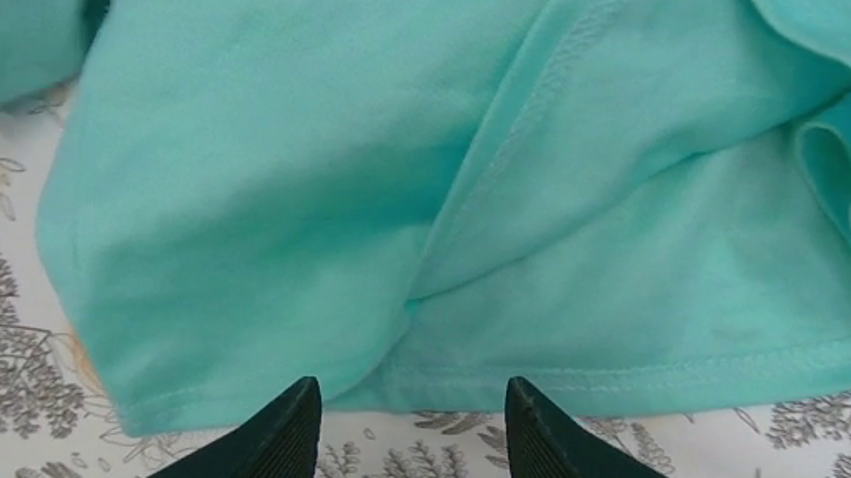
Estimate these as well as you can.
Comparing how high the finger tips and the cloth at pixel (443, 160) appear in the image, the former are lower.
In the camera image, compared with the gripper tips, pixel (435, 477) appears lower.
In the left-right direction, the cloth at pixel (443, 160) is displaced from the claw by 8 mm right.
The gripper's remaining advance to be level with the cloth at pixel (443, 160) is 64 mm.
